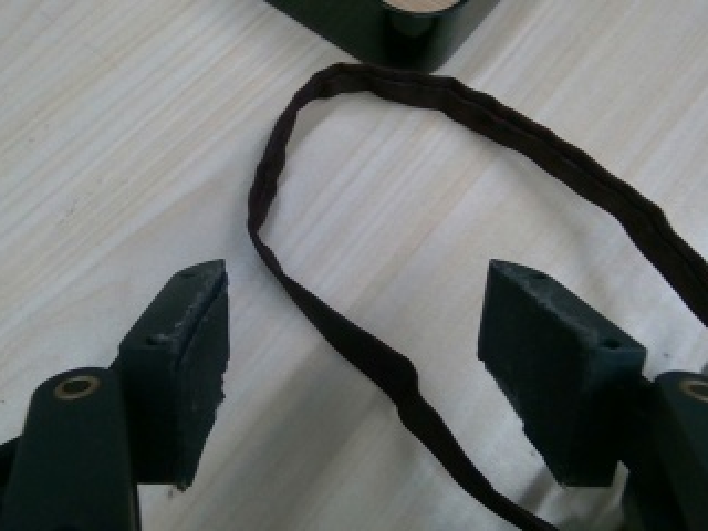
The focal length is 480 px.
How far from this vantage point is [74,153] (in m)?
0.160

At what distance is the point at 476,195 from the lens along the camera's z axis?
16.4 cm

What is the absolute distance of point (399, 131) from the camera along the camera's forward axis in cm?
17.0

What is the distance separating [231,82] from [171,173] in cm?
4.2

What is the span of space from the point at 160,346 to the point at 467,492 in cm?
10.5

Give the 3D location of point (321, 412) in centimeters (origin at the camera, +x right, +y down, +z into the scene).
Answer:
(-1.0, 4.3, 14.0)

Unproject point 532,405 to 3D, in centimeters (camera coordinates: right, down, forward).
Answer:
(3.1, 2.5, 8.7)

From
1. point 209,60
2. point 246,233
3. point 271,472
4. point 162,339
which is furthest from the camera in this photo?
point 209,60

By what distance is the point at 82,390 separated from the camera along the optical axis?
0.207ft

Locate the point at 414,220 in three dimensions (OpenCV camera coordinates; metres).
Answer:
(0.020, -0.015, 0.160)

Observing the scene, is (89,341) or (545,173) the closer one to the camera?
(89,341)

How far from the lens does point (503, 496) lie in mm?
136

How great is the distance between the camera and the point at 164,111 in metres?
0.167

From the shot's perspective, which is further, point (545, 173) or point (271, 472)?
point (545, 173)

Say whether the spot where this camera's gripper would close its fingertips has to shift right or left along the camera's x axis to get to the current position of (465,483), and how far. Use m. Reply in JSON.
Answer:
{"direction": "right", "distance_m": 0.030}

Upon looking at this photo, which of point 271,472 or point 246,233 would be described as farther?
point 246,233

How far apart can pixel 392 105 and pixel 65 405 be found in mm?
146

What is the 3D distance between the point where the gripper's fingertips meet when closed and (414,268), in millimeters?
46

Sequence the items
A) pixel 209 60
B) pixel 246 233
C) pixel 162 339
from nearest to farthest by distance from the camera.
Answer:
1. pixel 162 339
2. pixel 246 233
3. pixel 209 60

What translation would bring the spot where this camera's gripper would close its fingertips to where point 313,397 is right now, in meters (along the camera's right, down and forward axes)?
(-0.013, 0.032, 0.028)

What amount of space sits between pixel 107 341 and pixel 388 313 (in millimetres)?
87

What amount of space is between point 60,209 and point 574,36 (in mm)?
197

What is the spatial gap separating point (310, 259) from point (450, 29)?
89mm

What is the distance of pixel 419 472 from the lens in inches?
5.38

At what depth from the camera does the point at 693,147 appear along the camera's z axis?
0.175m

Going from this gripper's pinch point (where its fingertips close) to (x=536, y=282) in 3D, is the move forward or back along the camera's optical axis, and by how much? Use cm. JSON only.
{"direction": "back", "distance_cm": 2.1}

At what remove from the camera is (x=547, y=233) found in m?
0.162
